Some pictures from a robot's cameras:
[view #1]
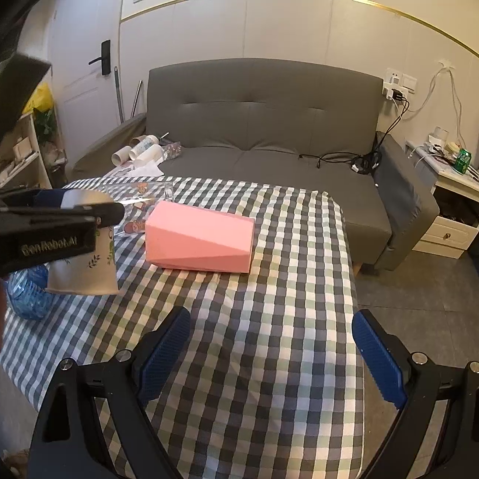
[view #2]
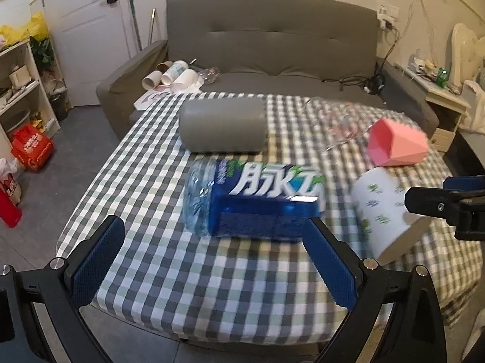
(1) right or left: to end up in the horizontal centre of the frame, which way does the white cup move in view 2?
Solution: left
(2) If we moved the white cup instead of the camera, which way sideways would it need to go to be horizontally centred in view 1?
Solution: right
